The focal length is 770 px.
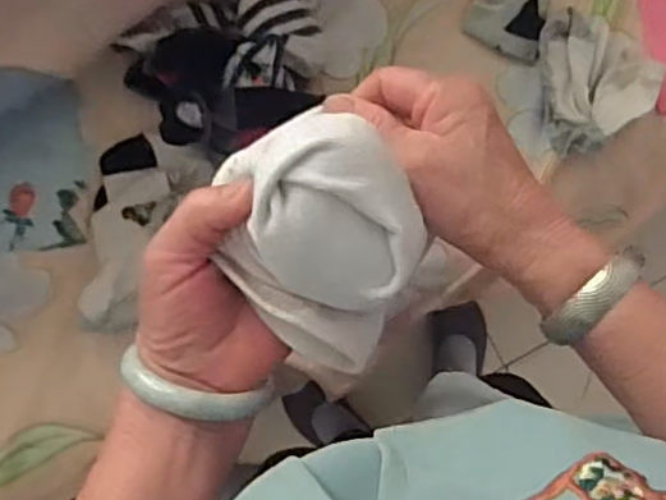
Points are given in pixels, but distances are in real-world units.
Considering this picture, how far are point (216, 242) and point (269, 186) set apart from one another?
2.27 inches

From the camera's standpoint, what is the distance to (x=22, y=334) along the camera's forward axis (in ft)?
2.420

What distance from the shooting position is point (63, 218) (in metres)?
0.744

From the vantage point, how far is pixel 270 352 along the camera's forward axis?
1.265 feet

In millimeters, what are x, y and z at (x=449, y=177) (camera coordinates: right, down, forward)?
(54, -33, 343)

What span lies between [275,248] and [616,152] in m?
0.513

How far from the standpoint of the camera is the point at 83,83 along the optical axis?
0.730 metres

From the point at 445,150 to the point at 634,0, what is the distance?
0.479m

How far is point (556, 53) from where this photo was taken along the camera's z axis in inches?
27.49

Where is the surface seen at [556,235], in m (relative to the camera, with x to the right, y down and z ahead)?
(0.105, -0.006, 0.343)

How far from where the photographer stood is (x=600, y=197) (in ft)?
2.438

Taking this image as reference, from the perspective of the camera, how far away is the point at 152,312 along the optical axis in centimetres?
36.2

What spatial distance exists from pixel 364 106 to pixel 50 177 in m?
0.449

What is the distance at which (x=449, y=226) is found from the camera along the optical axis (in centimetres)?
35.3

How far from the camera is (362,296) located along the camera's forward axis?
0.331m

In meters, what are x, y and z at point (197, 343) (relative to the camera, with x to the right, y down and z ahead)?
(-0.059, 0.044, 0.372)
